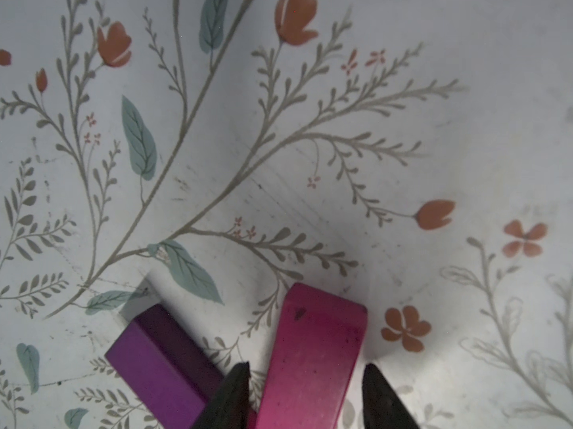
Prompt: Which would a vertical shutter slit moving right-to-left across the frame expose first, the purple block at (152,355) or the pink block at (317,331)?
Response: The pink block.

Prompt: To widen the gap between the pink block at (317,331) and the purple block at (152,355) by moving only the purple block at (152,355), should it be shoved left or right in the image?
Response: Left.

